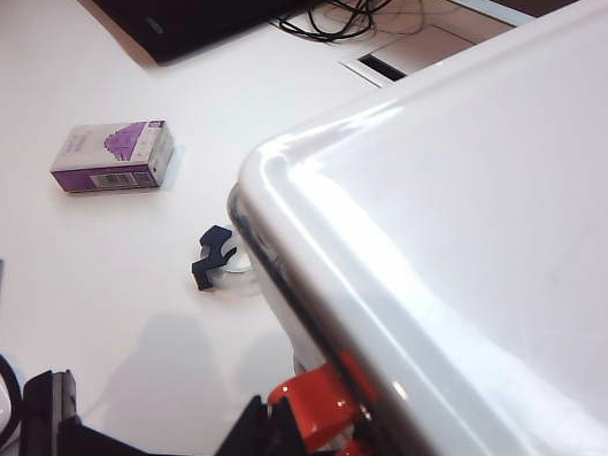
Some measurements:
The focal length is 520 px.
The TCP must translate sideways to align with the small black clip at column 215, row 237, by 6.1 centimeters to the left.
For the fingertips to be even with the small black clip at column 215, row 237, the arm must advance 20.7 centimeters.
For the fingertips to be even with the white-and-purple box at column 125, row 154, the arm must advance 28.1 centimeters.
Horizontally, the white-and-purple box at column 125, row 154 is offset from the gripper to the left.
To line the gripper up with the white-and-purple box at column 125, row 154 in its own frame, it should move 13.8 centimeters to the left and 7.9 centimeters down.
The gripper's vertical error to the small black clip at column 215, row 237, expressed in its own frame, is 10.0 centimeters down.
